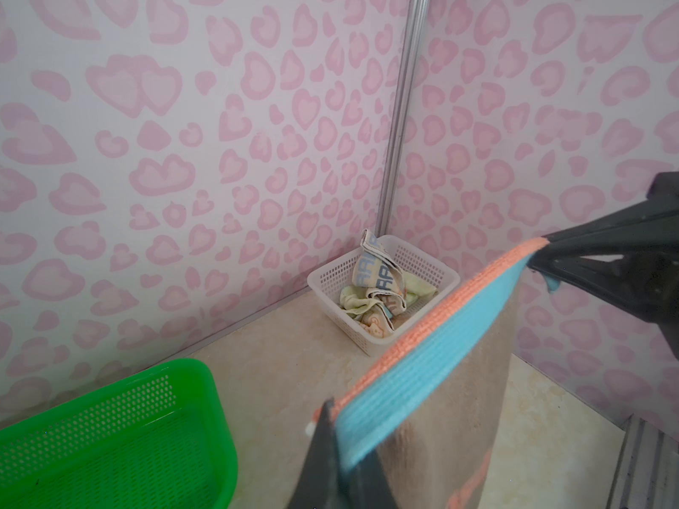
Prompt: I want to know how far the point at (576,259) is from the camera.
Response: Close to 0.203 metres.

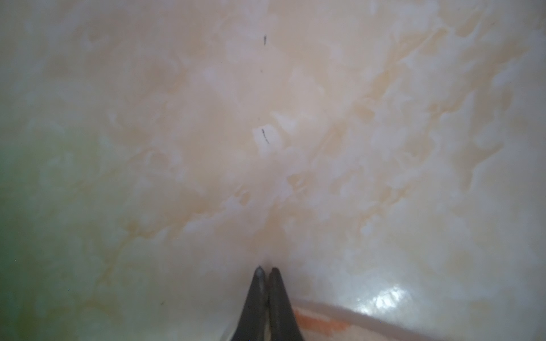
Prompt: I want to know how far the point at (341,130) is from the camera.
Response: Close to 0.097 metres.

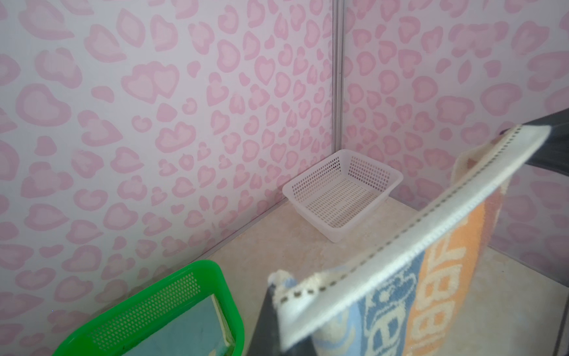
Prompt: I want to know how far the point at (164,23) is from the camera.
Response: Close to 0.461 metres.

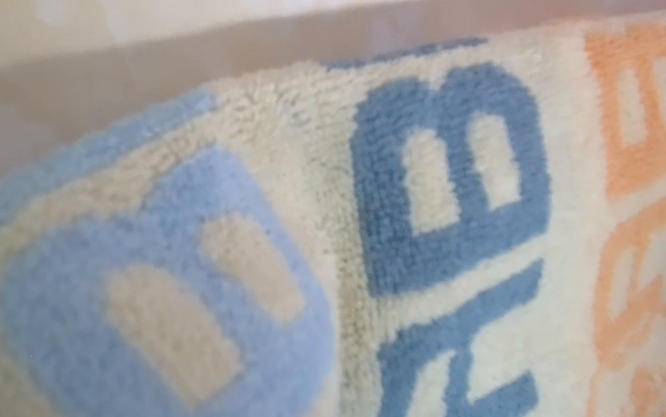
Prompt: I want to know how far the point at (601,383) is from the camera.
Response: Close to 0.142 metres.

